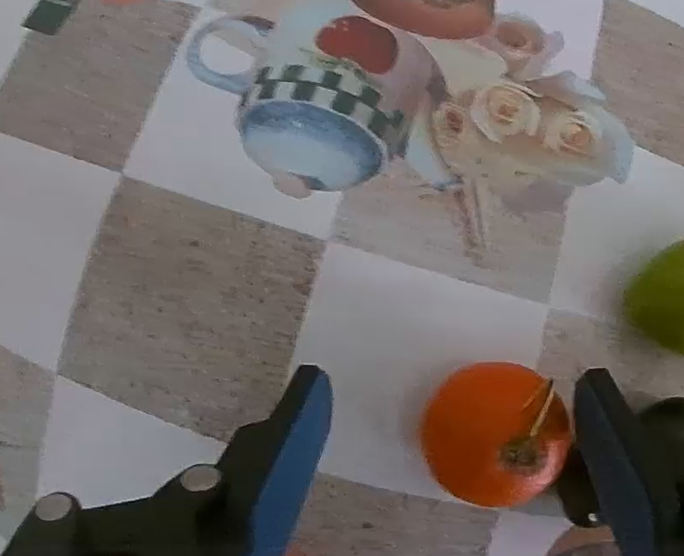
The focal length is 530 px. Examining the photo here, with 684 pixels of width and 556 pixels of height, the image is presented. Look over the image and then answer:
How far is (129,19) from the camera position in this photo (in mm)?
152

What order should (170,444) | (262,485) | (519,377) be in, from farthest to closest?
(170,444) → (519,377) → (262,485)

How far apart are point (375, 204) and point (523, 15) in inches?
3.34

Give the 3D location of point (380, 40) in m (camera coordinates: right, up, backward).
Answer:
(0.010, 0.073, -0.152)

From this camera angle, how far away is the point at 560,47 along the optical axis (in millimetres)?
153

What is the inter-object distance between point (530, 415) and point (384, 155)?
0.082m

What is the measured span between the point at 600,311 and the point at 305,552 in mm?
109

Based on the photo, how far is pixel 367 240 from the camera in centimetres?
14.4

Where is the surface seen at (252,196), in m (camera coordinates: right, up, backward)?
(-0.025, 0.022, -0.145)

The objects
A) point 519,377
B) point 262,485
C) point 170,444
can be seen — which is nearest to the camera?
point 262,485

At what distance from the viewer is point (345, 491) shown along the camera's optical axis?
13.3cm

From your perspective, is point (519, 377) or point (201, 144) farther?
point (201, 144)

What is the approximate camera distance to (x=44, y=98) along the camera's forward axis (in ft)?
0.484

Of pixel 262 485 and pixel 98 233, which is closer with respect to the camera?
pixel 262 485

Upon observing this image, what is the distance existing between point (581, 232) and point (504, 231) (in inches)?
0.98

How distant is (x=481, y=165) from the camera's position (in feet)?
0.482

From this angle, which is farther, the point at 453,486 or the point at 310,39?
the point at 310,39

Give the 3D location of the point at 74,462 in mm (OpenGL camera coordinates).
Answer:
(-79, -53, -132)

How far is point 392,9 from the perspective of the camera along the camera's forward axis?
15.4 centimetres

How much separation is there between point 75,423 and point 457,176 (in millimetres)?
132

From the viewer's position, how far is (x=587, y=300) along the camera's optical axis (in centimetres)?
14.2

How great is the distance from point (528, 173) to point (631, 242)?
4.0 cm

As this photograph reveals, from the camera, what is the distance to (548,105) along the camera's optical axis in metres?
0.150
